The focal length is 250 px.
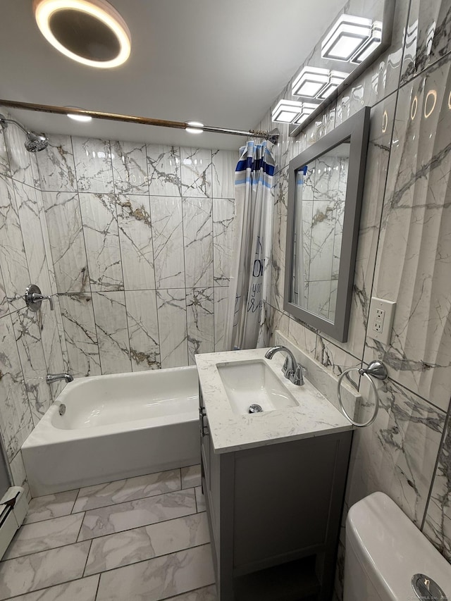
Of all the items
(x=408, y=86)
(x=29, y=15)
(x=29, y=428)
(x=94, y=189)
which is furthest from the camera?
(x=94, y=189)

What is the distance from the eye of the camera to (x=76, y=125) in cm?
175

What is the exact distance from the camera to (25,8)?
0.89 m

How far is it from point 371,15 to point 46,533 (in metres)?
2.69

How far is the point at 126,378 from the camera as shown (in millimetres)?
2316

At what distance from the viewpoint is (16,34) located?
3.29 feet

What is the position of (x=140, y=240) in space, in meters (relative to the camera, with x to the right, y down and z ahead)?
(-0.75, -0.53, 2.16)

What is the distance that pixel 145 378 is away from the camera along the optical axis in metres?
2.36

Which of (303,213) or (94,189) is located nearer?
(303,213)

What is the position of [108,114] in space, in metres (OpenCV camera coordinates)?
(-0.65, -1.03, 1.37)

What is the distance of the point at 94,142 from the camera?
1.97 meters

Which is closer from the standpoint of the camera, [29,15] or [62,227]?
[29,15]

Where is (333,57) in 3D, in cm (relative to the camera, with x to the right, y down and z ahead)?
(39, -87, 88)

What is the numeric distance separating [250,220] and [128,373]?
5.89 feet

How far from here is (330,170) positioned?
1.03 metres

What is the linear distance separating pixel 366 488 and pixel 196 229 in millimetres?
2052

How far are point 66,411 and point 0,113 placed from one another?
6.87ft

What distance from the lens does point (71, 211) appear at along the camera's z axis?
79.4 inches

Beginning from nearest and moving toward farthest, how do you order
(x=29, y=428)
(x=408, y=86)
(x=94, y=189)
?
(x=408, y=86) < (x=29, y=428) < (x=94, y=189)

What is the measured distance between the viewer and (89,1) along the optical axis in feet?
2.63

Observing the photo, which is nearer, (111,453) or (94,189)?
(111,453)

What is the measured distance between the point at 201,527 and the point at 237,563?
582 millimetres

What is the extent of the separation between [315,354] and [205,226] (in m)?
1.55
